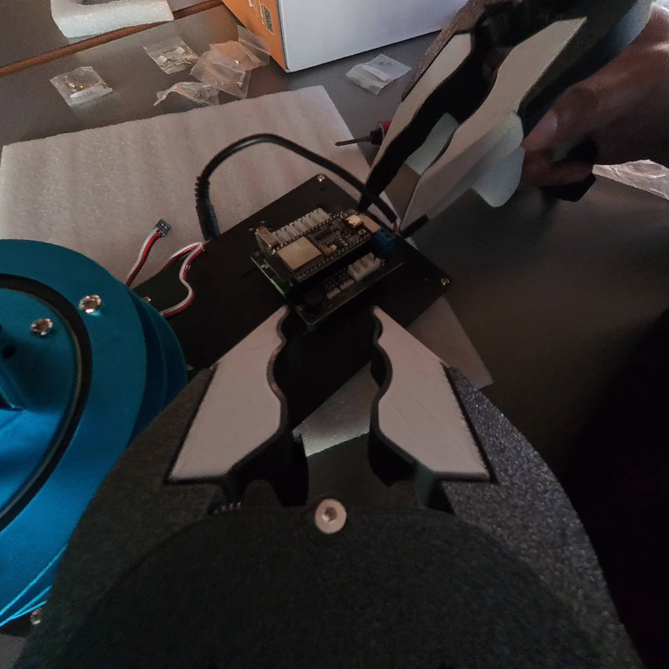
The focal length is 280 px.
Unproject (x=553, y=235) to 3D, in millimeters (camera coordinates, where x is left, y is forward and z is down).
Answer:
(-163, 210, -74)

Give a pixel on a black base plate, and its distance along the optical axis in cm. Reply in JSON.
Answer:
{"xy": [224, 289], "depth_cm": 17.4}

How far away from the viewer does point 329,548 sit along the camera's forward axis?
48mm

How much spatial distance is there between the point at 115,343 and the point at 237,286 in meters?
0.094

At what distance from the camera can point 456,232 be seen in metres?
0.209

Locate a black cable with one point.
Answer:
(275, 139)

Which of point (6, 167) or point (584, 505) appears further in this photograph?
point (6, 167)

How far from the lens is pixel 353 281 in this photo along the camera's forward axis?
155 mm

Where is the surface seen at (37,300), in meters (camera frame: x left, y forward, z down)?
(0.098, 0.092, -0.011)

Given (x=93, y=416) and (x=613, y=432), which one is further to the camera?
(x=613, y=432)

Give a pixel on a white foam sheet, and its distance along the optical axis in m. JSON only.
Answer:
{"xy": [127, 174], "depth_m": 0.224}

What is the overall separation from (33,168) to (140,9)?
9.55 inches

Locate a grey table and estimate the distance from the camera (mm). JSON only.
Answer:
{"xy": [543, 289], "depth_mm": 192}

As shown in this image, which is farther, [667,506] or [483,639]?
[667,506]

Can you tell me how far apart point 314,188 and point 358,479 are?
0.645ft

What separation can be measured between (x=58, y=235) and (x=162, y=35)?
0.935 feet

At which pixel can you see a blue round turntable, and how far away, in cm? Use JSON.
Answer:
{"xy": [108, 362], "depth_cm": 8.5}

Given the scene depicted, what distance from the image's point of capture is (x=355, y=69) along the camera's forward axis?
284 mm

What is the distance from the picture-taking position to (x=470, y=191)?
22.5cm

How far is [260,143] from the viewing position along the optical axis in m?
0.239

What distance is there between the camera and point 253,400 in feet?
0.263

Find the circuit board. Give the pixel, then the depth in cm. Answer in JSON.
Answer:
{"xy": [318, 253], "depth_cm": 14.6}

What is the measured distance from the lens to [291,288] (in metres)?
0.149
